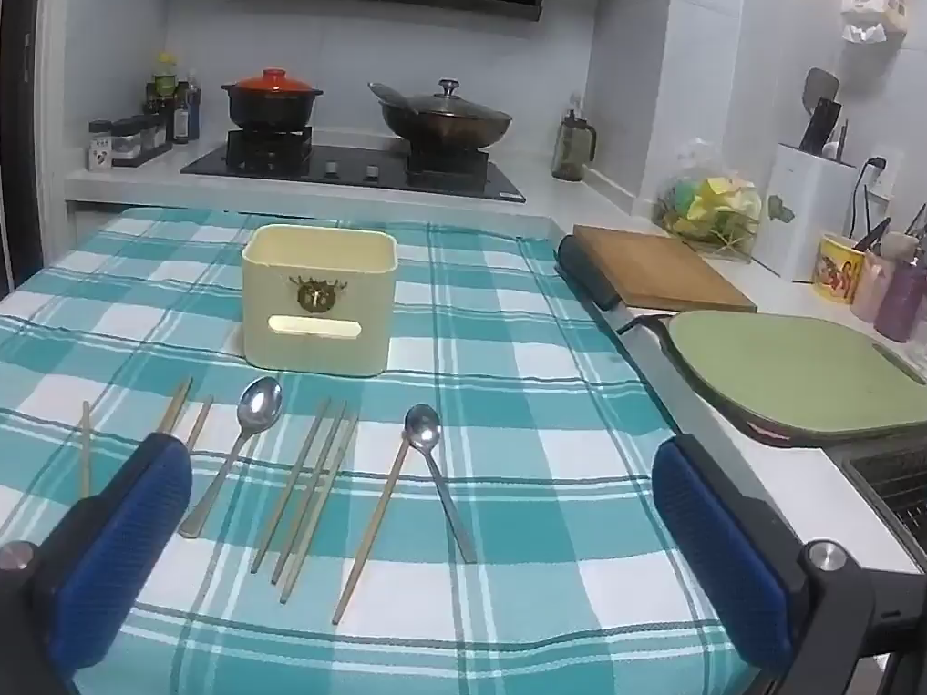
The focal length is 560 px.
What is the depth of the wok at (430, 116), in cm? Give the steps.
Real span ≈ 26.9 cm
Edges: (385, 120), (501, 112)
Span in pixels = √((501 − 385)² + (120 − 112)²) = 116 px
Distance = focal length × real span ÷ span in pixels = 560 × 26.9 ÷ 116 = 129.9 cm
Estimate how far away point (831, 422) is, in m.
0.433
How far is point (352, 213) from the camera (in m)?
1.079
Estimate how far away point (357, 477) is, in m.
0.450
